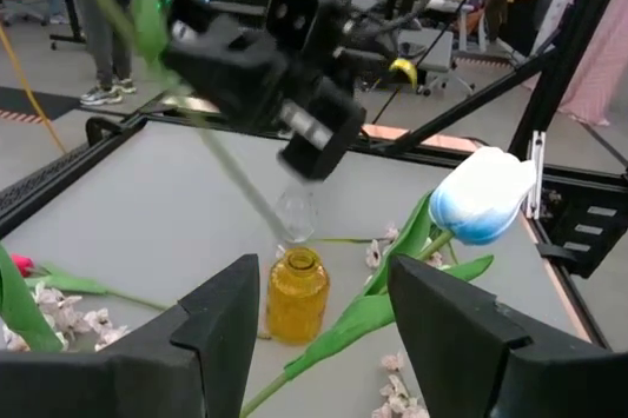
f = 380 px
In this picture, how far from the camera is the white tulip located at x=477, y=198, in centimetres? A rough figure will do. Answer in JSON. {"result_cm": 16}
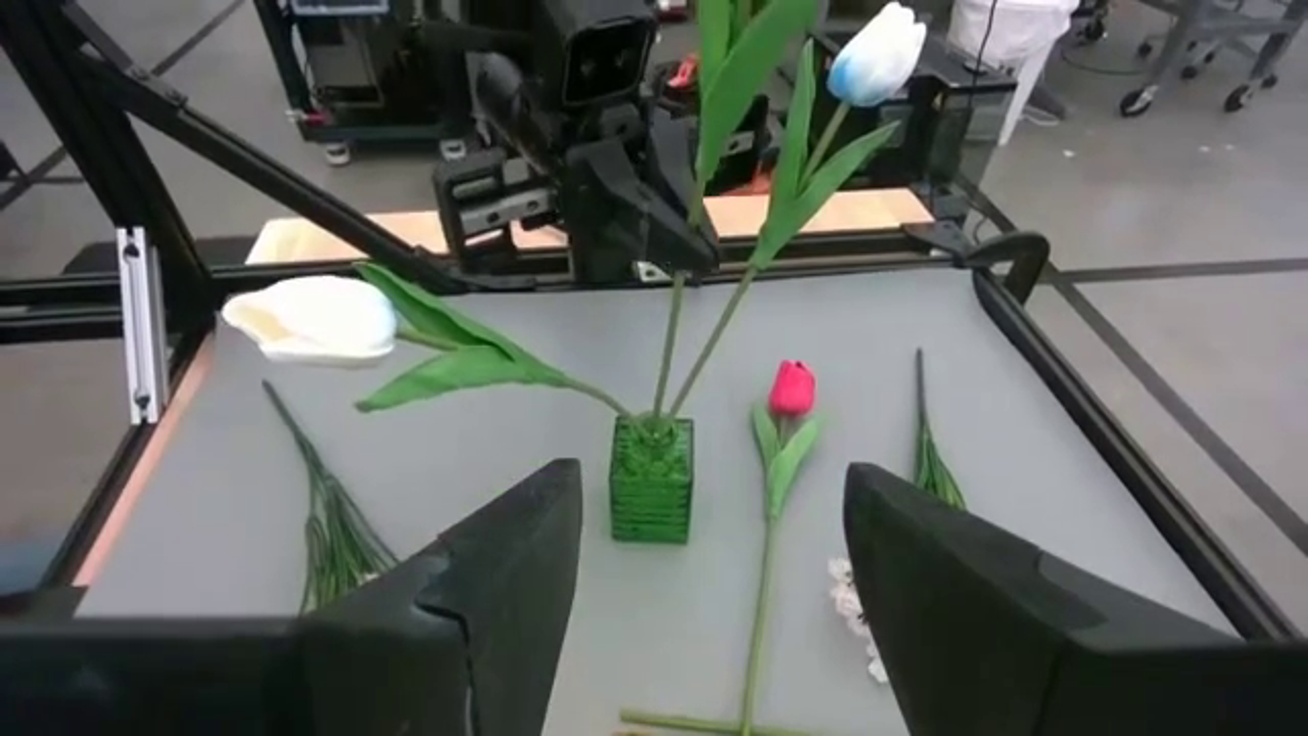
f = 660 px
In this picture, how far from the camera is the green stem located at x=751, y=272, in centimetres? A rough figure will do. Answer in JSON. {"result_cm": 34}
